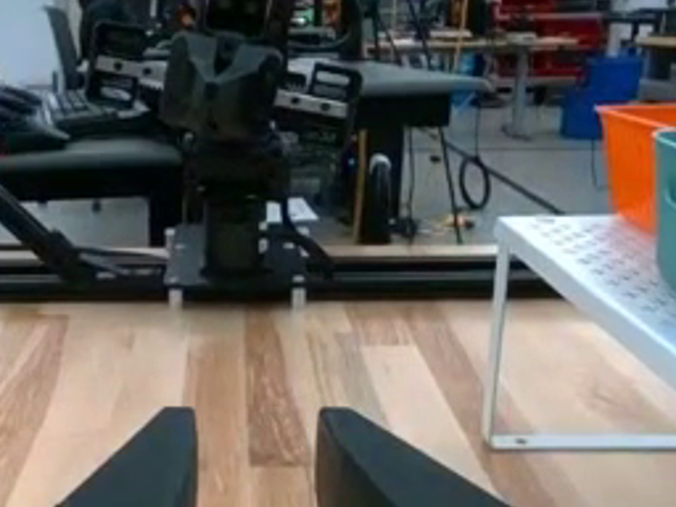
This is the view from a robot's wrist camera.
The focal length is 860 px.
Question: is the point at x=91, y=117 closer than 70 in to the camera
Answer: yep

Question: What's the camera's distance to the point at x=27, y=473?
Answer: Roughly 46.5 cm from the viewpoint.

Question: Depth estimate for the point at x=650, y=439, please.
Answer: 55.6 cm.

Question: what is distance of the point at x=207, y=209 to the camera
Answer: I'd estimate 75.3 cm.

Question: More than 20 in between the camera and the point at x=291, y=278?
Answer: yep

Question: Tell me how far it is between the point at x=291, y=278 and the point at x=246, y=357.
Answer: My estimate is 13.0 cm.

